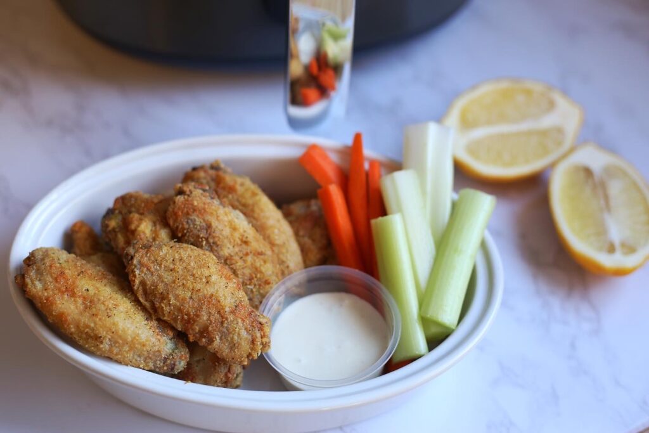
[request] length the chicken wing at pixel x=100, y=312 please
[reply] 3.5 in
[request] length the bowl rim at pixel x=244, y=395 please
[reply] 8.4 in
[request] How wide should I open the fingers to get around the clear plastic cup at pixel x=332, y=285?
[reply] 2.7 in
[request] What's the depth to the carrot stick at pixel x=359, y=200?
[reply] 21.6 in
[request] The cut lemon half at pixel x=511, y=129 width?
[reply] 2.4 in
[request] Which sits further from the lens, the celery stick at pixel x=400, y=283 or the cut lemon half at pixel x=511, y=129?
[reply] The cut lemon half
